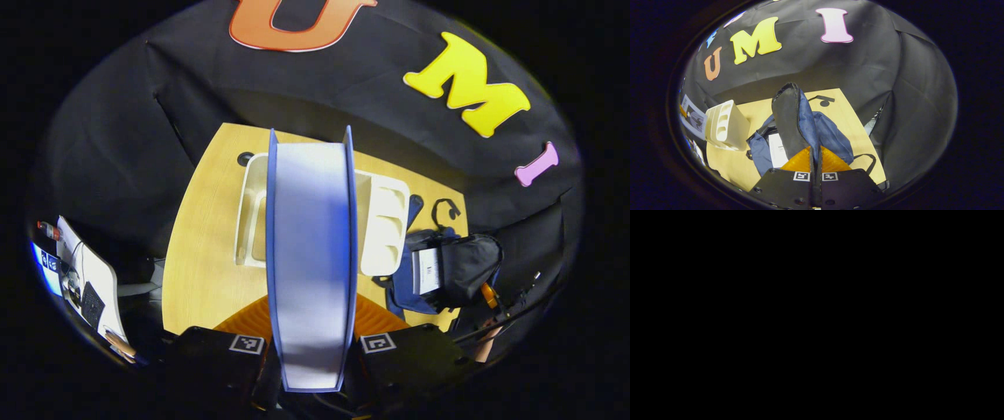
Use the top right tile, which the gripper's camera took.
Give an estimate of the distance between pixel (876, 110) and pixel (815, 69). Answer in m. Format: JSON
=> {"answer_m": 0.677}
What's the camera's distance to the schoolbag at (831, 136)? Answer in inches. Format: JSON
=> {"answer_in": 13.1}
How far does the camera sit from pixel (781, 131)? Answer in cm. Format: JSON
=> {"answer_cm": 18.0}
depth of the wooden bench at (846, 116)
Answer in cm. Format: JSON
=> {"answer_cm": 47.0}
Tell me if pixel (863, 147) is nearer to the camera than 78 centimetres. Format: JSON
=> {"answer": true}
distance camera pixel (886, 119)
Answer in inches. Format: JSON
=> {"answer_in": 28.2}
